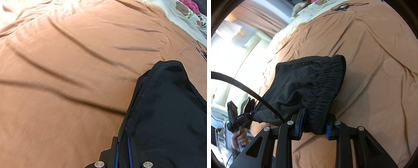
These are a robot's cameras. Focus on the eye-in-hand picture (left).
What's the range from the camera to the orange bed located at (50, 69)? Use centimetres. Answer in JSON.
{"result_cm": 19.6}
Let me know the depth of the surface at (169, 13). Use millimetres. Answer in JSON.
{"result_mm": 767}
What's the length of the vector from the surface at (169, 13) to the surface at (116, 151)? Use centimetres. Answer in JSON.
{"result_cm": 104.8}
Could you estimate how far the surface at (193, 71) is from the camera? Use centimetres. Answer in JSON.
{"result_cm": 38.8}
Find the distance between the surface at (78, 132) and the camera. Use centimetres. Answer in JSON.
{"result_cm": 15.5}
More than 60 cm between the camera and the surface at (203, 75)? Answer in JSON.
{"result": false}
